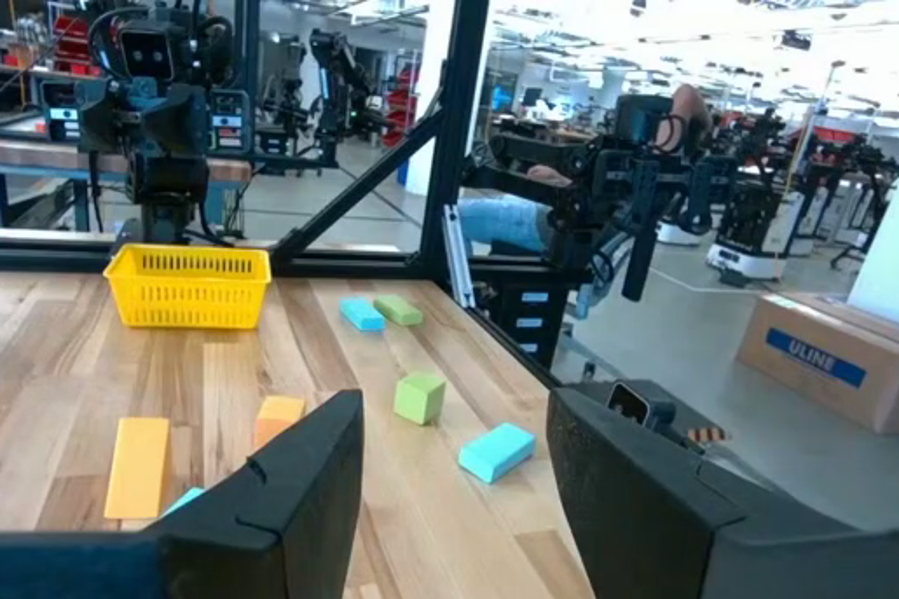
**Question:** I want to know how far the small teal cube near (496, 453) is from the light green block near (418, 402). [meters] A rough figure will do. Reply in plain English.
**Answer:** Straight-line distance, the small teal cube near (496, 453) to the light green block near (418, 402): 0.08 m.

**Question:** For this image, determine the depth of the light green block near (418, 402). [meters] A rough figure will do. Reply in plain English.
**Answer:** In this image, the depth of the light green block near (418, 402) is roughly 0.46 m.

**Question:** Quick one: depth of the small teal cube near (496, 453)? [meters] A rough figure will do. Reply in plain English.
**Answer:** The camera depth at the small teal cube near (496, 453) is 0.41 m.

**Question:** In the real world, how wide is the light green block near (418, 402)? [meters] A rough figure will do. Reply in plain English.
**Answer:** From the image, the width of the light green block near (418, 402) is estimated at 0.04 m.

